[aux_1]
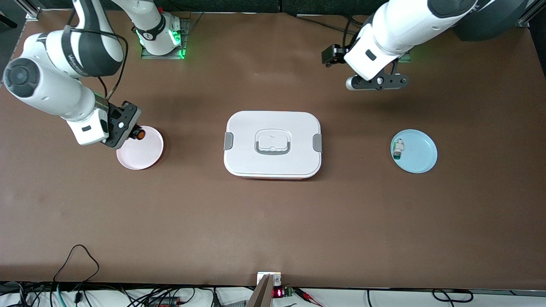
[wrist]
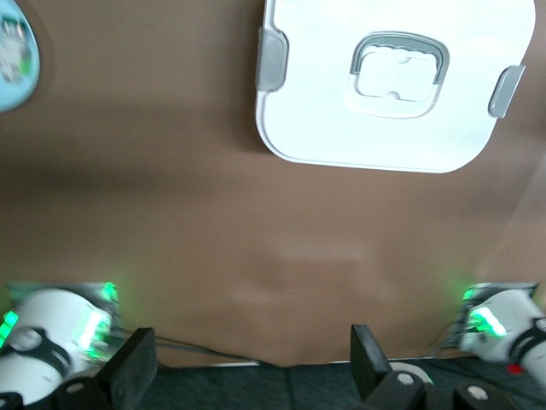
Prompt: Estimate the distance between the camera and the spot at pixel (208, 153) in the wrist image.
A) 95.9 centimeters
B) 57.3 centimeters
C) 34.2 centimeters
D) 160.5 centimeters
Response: B

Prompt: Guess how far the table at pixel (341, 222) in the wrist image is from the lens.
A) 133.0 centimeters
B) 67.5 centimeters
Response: B

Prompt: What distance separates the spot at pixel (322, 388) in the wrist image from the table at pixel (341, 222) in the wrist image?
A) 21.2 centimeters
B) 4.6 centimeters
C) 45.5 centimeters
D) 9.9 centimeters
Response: C

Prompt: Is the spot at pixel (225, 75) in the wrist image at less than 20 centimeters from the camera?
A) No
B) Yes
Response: A

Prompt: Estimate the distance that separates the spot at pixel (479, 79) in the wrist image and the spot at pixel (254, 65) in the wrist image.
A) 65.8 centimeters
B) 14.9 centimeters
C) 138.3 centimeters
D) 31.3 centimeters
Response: D

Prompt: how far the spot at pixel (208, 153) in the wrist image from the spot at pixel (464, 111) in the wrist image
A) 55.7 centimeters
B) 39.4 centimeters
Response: B

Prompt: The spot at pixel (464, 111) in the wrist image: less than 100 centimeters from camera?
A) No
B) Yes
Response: B

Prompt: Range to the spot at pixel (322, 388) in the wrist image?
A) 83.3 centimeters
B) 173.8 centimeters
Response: A

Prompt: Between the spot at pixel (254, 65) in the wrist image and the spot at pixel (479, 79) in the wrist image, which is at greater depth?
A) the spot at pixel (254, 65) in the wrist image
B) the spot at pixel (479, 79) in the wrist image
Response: A

